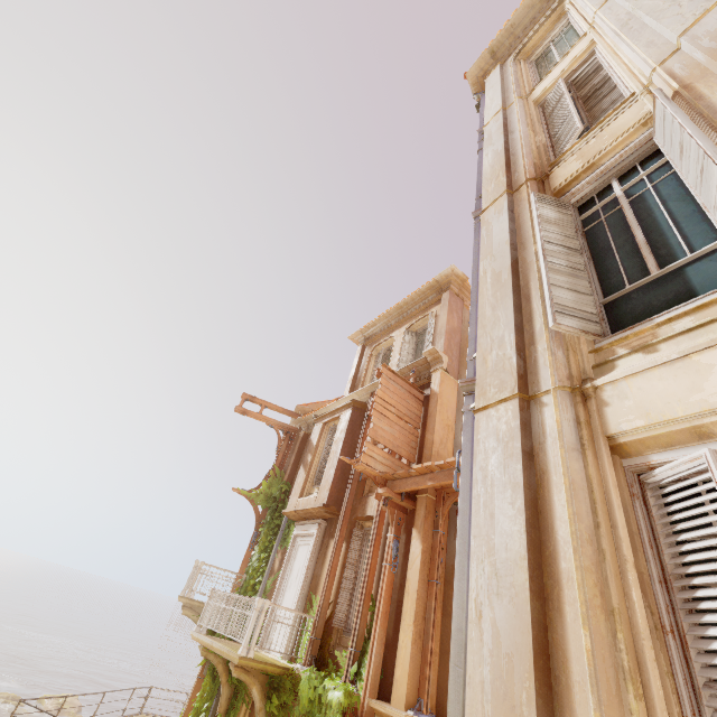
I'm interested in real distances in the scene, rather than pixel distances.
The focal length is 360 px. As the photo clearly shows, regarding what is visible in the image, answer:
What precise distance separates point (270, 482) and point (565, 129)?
15.0 meters

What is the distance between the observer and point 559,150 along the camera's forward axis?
5727 millimetres

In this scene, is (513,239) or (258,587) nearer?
(513,239)

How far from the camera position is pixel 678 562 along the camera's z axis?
82.2 inches

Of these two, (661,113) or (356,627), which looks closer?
(661,113)

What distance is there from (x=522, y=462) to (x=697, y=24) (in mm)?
5052

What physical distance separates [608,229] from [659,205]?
49 centimetres

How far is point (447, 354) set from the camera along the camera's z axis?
37.9 ft

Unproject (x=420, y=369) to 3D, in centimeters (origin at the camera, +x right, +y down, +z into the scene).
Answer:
(205, 35, 1184)

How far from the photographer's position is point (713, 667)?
1890mm

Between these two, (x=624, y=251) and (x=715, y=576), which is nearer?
(x=715, y=576)

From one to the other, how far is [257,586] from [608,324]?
537 inches

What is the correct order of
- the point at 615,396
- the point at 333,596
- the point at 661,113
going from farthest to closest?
the point at 333,596
the point at 661,113
the point at 615,396

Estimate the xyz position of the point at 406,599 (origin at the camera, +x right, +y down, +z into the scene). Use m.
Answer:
(1.00, 5.05, 7.49)

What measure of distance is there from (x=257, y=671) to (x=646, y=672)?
383 inches

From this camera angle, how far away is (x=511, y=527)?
263 cm

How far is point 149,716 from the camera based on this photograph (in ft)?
55.7

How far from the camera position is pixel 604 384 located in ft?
9.46

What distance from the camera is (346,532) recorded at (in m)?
10.7

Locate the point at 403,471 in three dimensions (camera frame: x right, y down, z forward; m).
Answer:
(1.07, 2.66, 8.48)

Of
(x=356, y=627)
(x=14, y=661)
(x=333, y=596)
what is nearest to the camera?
(x=356, y=627)

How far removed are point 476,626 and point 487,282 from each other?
367 centimetres

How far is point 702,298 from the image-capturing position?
2.70 metres
